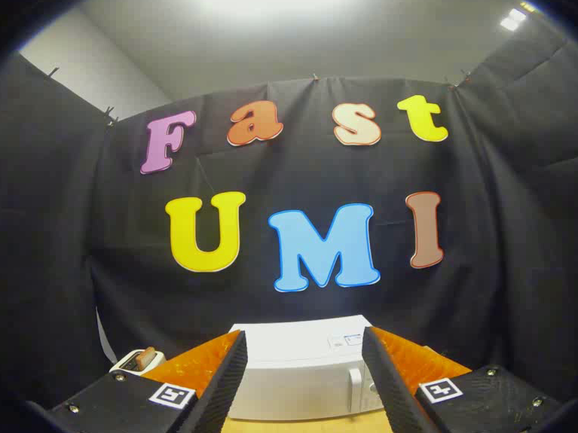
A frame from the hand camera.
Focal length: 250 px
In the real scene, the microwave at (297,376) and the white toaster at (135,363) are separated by 18.9 inches, point to point.
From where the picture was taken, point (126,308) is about 30.9 inches away.
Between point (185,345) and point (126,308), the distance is 12.0 inches.
